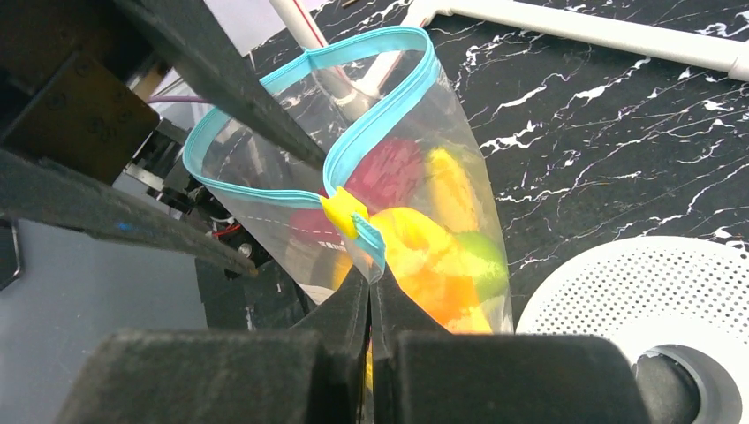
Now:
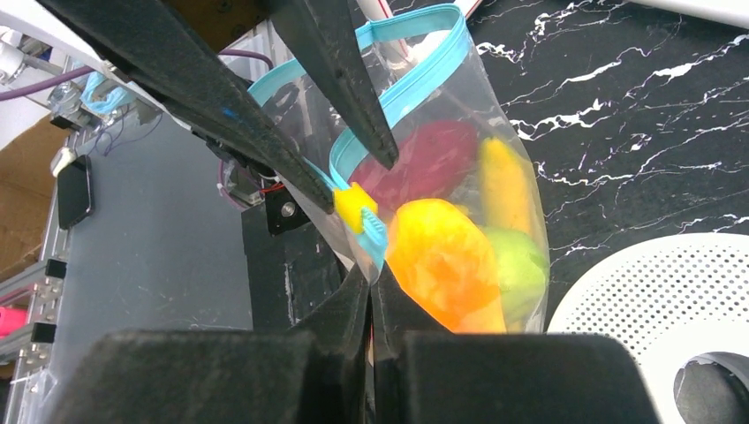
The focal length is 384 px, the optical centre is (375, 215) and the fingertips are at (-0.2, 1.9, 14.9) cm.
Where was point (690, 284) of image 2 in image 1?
[631, 286]
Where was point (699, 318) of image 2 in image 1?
[643, 316]
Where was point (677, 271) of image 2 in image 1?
[618, 275]
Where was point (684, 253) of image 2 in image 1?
[622, 257]
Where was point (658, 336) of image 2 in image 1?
[611, 337]
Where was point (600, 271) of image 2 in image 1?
[552, 282]
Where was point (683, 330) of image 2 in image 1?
[631, 329]
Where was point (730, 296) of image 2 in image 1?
[664, 292]
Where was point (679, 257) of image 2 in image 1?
[618, 261]
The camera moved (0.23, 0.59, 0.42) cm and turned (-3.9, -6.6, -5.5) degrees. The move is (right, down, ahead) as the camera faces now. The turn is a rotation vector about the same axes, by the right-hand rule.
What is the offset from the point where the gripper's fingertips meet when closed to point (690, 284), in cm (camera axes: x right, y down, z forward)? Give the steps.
Same point in image 1: (631, 286)
Lens distortion: small
Without the rotation = (631, 286) rotated by (3.9, 6.6, 5.5) degrees = (689, 292)
Disparity in y = 292 - 284 = 8 px, too small to triangulate
Estimated depth ~ 23.5 cm
Right of the camera ~ 19.6 cm
Down from the camera ~ 4.3 cm
Offset = (right, down, depth) - fingertips = (19.6, 4.3, 23.5) - (-0.2, 1.9, 14.9) = (19.8, 2.4, 8.6) cm
Would the fingertips close on that exact spot? no
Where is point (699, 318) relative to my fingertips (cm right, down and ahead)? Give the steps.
Same point in image 1: (643, 316)
Lens distortion: small
Without the rotation = (643, 316) rotated by (3.9, 6.6, 5.5) degrees = (698, 326)
Disparity in y = 326 - 318 = 8 px, too small to triangulate
Estimated depth ~ 22.8 cm
Right of the camera ~ 19.6 cm
Down from the camera ~ 6.2 cm
Offset = (right, down, depth) - fingertips = (19.6, 6.2, 22.8) - (-0.2, 1.9, 14.9) = (19.8, 4.3, 7.9) cm
Would the fingertips close on that exact spot? no
